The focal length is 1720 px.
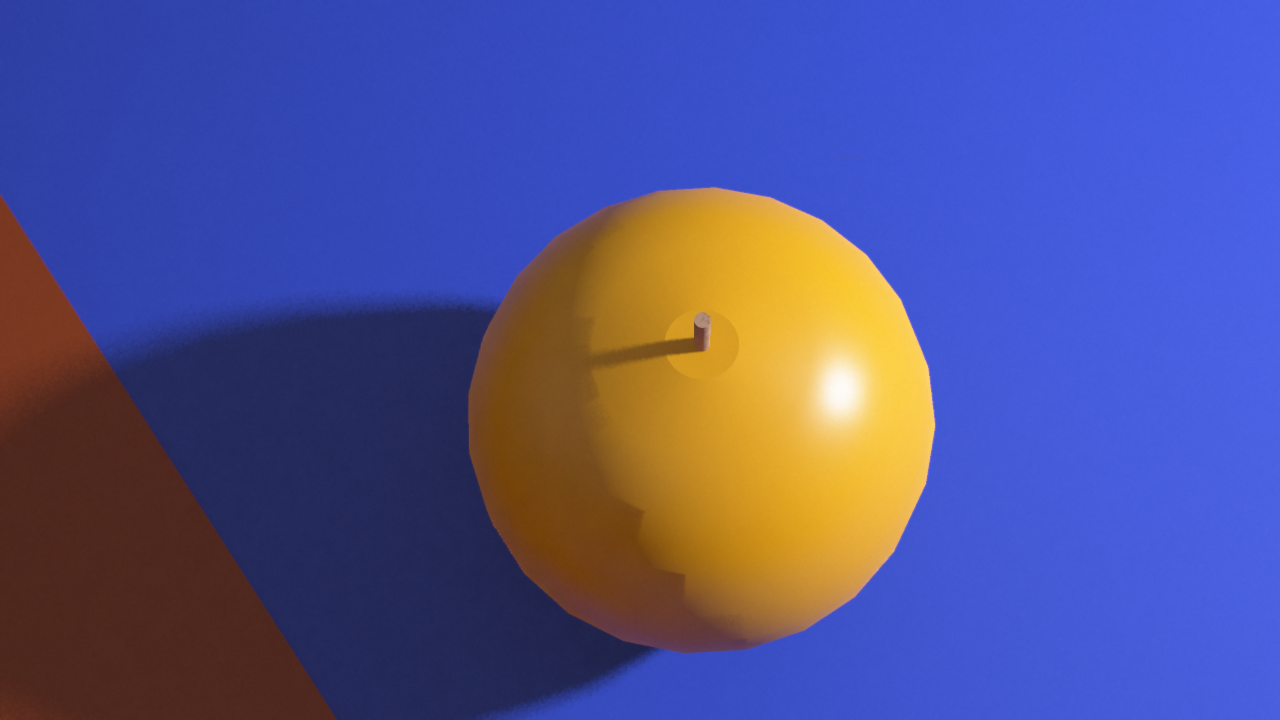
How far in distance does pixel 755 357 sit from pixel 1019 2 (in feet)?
0.476

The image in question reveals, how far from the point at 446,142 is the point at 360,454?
70mm

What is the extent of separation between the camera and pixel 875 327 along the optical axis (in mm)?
277

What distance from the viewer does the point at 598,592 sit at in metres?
0.277

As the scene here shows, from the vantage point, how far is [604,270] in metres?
0.276

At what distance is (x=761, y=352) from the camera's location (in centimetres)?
26.6

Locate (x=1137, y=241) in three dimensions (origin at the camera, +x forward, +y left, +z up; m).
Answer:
(0.351, -0.101, 0.024)

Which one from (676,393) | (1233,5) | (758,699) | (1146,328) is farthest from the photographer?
(1233,5)

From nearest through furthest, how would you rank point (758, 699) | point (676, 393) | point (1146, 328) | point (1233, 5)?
point (676, 393), point (758, 699), point (1146, 328), point (1233, 5)

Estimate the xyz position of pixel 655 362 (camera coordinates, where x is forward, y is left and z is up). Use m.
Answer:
(0.265, -0.002, 0.000)

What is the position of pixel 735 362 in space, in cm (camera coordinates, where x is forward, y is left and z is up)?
(26.5, -1.5, 0.0)

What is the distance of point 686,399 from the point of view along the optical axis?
0.865ft

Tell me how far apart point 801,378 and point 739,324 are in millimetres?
13

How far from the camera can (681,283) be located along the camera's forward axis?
10.66 inches

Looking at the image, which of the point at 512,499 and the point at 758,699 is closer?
the point at 512,499

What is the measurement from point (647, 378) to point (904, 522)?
5.4 cm

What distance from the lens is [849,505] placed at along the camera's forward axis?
0.270 metres

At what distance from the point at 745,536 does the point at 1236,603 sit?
115mm

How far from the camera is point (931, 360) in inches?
13.50

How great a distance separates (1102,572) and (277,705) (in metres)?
0.158

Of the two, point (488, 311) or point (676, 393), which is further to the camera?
point (488, 311)

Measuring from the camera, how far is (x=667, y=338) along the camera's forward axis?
0.874 feet

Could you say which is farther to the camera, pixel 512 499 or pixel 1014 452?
pixel 1014 452
